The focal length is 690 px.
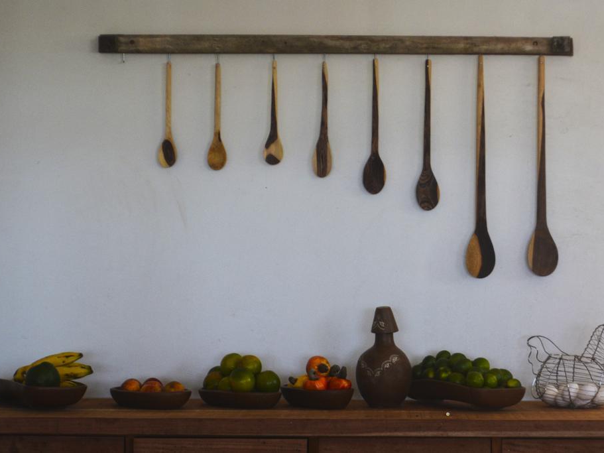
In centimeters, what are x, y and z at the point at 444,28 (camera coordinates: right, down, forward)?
(54, -75, 258)

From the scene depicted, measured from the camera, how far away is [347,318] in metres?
2.53

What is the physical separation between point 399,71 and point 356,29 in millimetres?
227

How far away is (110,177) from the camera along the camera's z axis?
2.58 metres

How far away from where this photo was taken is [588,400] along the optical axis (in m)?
2.26

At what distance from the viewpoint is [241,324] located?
2536 mm

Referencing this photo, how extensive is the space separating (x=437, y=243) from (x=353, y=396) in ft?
2.11

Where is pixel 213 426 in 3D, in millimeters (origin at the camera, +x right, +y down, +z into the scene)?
(-271, 613, 2108)

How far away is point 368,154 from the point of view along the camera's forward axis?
8.40 ft

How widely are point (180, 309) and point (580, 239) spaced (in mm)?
1502

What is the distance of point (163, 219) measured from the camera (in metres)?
2.57

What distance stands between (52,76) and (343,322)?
143 cm

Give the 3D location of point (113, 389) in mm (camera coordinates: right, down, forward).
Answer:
(-639, 551, 2325)

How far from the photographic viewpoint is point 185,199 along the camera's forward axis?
2571mm

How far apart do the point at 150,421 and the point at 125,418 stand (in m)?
0.08

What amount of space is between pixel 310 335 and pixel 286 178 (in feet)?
1.93

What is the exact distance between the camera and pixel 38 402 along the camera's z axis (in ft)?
7.27

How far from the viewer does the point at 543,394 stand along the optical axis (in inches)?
91.7
